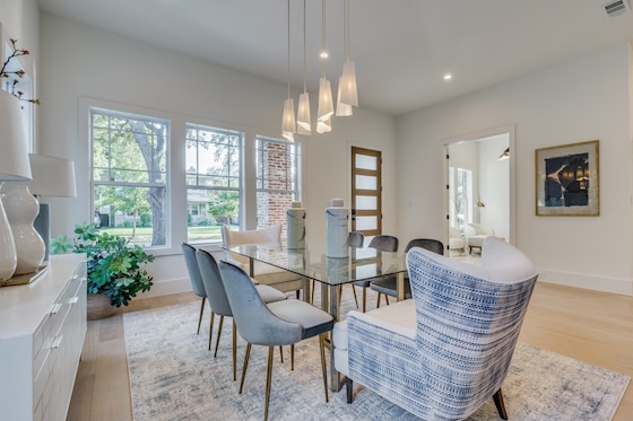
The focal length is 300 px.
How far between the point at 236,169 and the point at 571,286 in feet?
16.6

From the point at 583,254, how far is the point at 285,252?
4100 mm

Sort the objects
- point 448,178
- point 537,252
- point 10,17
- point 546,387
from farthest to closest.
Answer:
point 448,178 > point 537,252 > point 10,17 > point 546,387

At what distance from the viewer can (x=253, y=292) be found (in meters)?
1.49

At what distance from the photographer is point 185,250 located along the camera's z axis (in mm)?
2249

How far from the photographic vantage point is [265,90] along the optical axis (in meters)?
4.73

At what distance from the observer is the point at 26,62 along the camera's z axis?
106 inches

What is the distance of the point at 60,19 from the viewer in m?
3.39

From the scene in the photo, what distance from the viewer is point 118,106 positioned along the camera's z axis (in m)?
3.66

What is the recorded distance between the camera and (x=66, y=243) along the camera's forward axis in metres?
3.21

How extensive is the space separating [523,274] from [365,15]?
308 centimetres

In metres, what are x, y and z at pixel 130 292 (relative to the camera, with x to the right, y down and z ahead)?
(-1.88, 0.84, 3.13)

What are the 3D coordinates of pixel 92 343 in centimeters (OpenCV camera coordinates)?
(-186, 111, 257)

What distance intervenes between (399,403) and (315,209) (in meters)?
4.04

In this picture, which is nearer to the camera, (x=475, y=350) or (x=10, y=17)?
(x=475, y=350)

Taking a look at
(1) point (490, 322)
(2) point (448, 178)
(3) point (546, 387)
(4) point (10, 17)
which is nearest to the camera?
(1) point (490, 322)

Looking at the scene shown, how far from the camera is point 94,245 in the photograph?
3.30 metres

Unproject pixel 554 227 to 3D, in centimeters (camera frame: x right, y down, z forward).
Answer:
(346, 25, 410)

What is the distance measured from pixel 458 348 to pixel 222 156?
405 cm

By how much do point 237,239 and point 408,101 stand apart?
4.16 metres

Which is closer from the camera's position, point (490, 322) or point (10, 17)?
point (490, 322)

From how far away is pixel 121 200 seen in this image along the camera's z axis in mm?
3763
